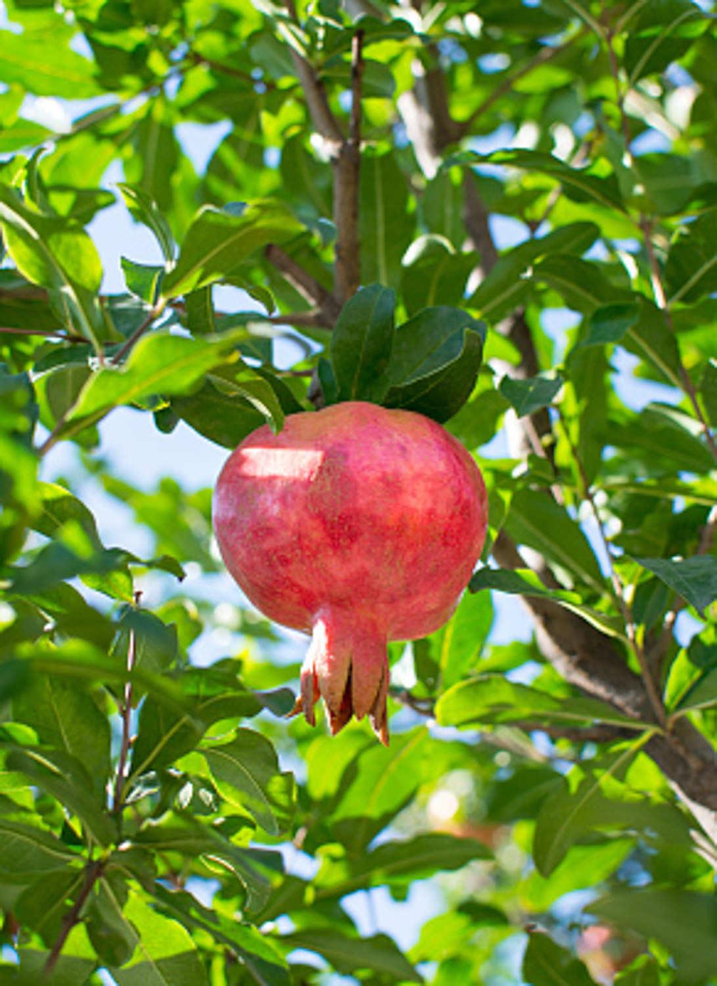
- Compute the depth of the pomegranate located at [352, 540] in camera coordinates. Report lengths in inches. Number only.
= 20.9
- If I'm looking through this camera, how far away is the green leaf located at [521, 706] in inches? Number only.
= 26.5
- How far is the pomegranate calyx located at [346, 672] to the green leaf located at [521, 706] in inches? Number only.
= 5.6
